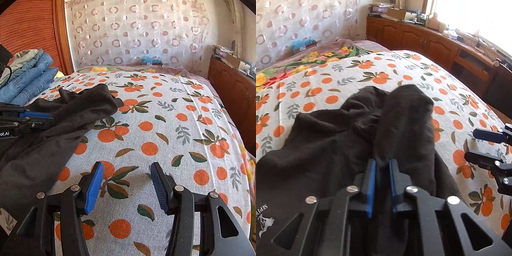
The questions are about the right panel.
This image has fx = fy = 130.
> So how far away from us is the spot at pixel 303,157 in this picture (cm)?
It's roughly 12.6 cm from the lens.
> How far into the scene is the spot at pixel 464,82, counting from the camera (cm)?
110.8 cm or so.
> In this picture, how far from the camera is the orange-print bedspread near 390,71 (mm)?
Roughly 277 mm from the viewpoint.
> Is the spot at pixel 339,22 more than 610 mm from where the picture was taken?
yep
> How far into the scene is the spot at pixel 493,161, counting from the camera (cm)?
Its depth is about 12.2 cm.
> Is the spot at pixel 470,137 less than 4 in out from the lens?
nope
